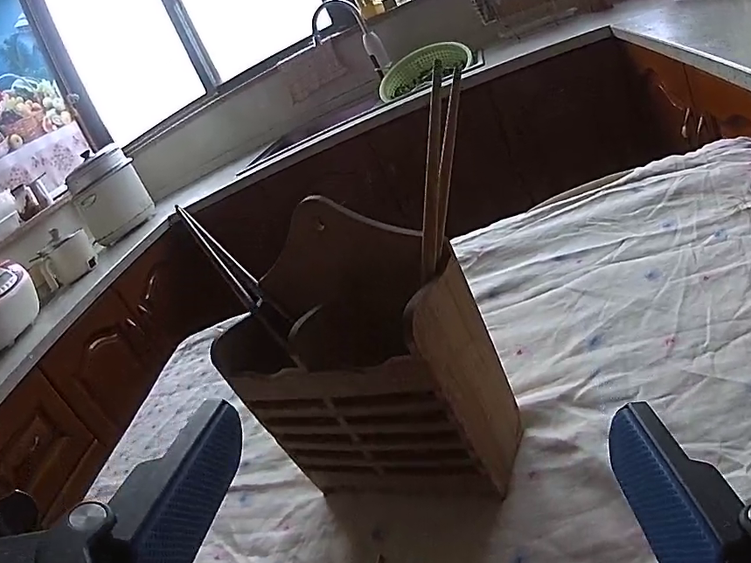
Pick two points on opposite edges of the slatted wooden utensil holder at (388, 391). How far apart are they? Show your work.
Physical span ≈ 18.5 cm
Opposite edges: (246, 317), (519, 414)
Span in the image = √((519 − 246)² + (414 − 317)²) = 290 px
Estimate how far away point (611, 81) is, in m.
1.263
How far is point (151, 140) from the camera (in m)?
2.094
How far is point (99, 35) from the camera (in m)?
2.043
